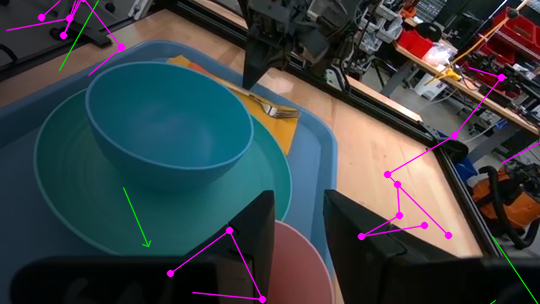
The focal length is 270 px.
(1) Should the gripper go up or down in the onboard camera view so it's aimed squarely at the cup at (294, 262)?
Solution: down
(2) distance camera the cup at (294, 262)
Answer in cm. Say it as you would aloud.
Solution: eighteen centimetres
